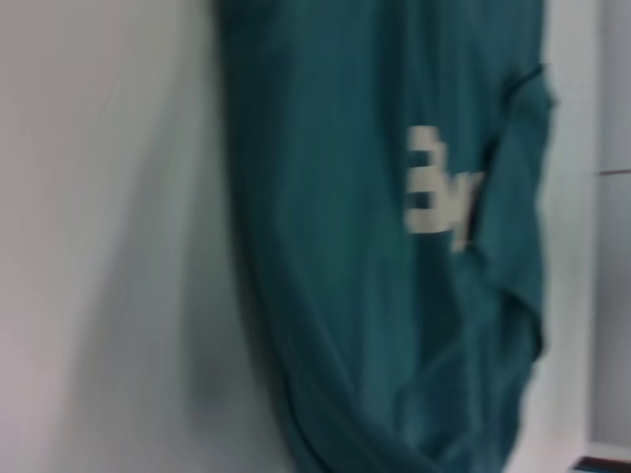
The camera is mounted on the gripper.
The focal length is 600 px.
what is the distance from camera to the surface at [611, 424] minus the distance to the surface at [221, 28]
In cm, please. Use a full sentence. Seen from the camera, the surface at [611, 424] lies further off than the surface at [221, 28] by about 66.6 cm.
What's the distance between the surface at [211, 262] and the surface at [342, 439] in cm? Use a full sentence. Measured point to point, the surface at [211, 262] and the surface at [342, 439] are 8.9 cm apart.
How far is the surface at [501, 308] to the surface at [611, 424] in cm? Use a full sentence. As the crow flies, the surface at [501, 308] to the surface at [611, 424] is 56.8 cm.
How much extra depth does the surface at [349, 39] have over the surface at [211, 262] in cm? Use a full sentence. Taking the surface at [211, 262] as the reference, the surface at [349, 39] is farther away by 5.9 cm.
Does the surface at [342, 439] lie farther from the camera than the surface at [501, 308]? Nope
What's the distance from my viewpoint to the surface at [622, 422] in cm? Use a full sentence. From where the picture was taken, the surface at [622, 422] is about 85.0 cm away.
